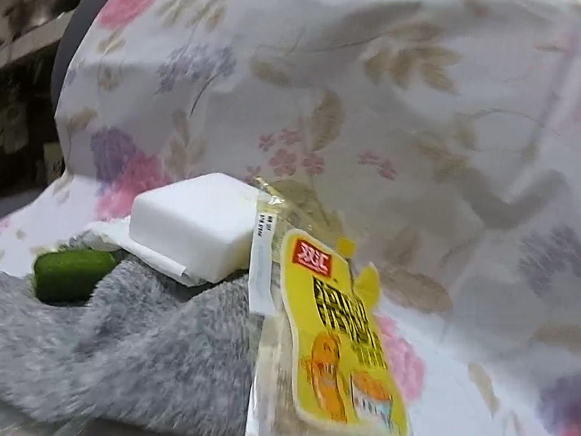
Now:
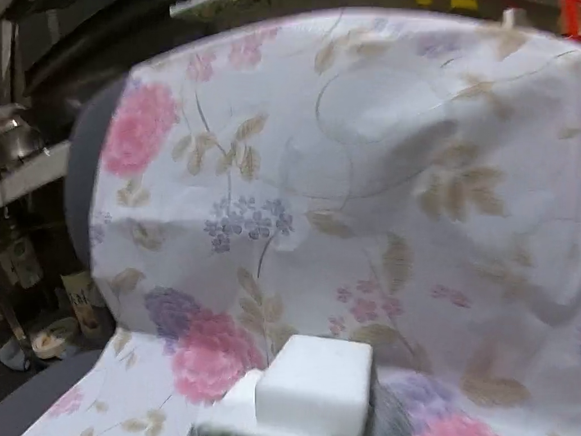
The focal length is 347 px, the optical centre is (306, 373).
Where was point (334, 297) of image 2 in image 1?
[256, 144]
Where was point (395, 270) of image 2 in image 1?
[322, 125]
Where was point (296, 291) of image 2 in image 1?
[221, 134]
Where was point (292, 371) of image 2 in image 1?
[177, 194]
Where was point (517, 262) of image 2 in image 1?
[458, 142]
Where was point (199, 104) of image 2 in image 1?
out of view
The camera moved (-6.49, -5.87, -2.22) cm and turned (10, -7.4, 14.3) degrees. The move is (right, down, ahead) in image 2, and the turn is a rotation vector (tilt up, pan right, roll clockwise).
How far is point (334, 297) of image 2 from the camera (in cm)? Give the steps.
Match in image 1: (256, 144)
Lens distortion: too large to triangulate
Estimated depth ≈ 26.4 cm
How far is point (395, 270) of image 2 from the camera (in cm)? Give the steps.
Match in image 1: (322, 125)
Lens distortion: too large to triangulate
Estimated depth ≈ 23.9 cm
